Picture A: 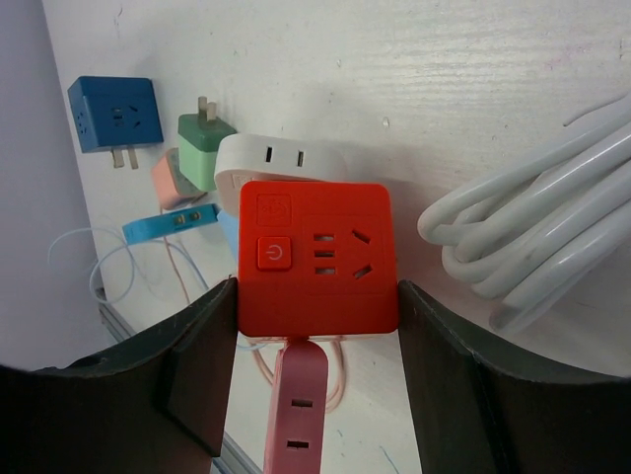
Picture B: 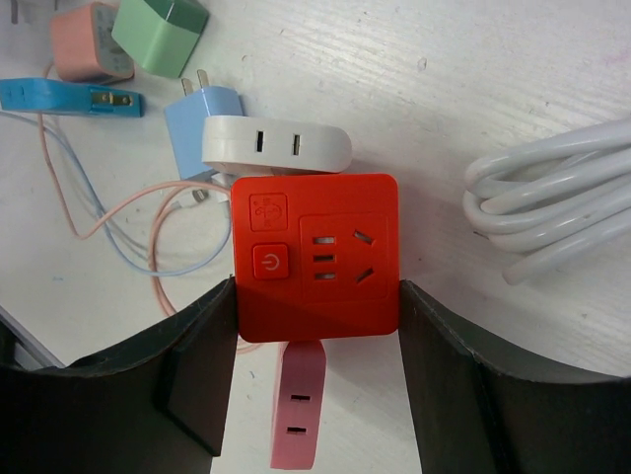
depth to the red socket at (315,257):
13.5 centimetres
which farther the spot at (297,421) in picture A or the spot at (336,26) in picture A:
the spot at (336,26) in picture A
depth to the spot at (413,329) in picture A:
11.9 centimetres
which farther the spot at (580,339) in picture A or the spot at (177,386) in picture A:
the spot at (580,339) in picture A
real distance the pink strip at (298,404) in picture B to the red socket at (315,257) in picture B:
5.3 centimetres
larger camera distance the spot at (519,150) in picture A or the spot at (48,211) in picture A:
the spot at (48,211) in picture A
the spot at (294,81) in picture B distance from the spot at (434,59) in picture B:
7.2 centimetres
